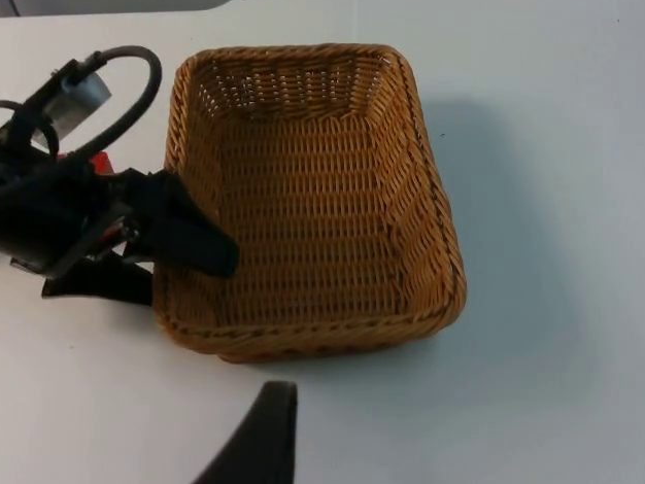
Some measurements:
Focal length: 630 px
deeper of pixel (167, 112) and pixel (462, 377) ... pixel (167, 112)
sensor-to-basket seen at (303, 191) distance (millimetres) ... 545
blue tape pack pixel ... not in view
